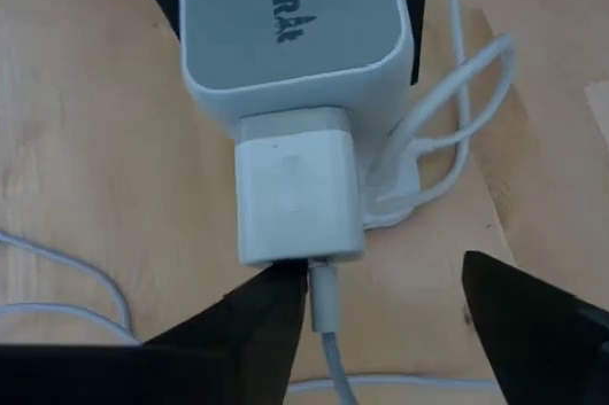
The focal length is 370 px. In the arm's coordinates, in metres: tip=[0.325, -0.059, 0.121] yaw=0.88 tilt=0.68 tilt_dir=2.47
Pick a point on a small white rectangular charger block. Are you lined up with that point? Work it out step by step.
Small white rectangular charger block: at (297, 199)
Spot straight below the gripper: (369, 299)
Error right in the image ≈ -0.021 m
Error up in the image ≈ 0.013 m
Image right, in the arm's axes = (cos(yaw), sin(yaw)) = (cos(0.88), sin(0.88)) = (0.637, 0.771)
Image up, in the arm's axes = (-sin(yaw), cos(yaw)) = (-0.771, 0.637)
Move = error right × image right + error up × image up = -0.021 × (0.637, 0.771) + 0.013 × (-0.771, 0.637) = (-0.023, -0.008) m
New position = tip + move = (0.325, -0.059) + (-0.023, -0.008) = (0.302, -0.067) m
Distance to move = √((-0.023)² + (-0.008)²) = 0.024 m
Lined up (within 0.02 m)? 0.024 ≥ 0.02, so no
